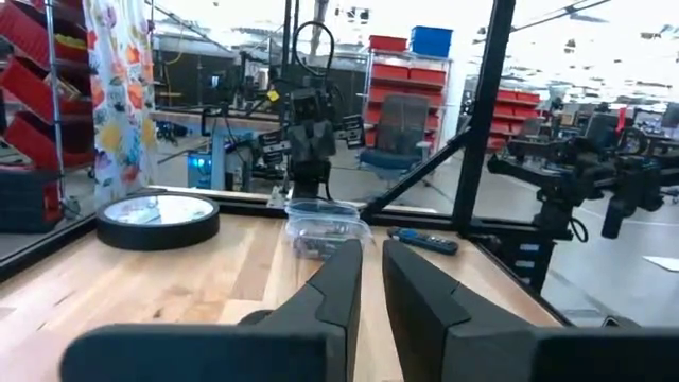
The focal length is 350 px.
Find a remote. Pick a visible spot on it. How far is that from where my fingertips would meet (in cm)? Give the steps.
Where the fingertips would meet: at (373, 254), depth: about 11.0 cm
Remote: at (404, 232), depth: about 72.3 cm
Forward = object depth - fingertip depth = 72.3 - 11.0 = 61.3 cm
Right of the fingertips: about 12.2 cm
Down from the fingertips: about 6.3 cm
Total distance = sqrt(forward^2 + right^2 + down^2) = sqrt(61.3^2 + 12.2^2 + 6.3^2) = 62.8 cm
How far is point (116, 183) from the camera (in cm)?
270.5
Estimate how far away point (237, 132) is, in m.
2.275
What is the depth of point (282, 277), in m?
0.516
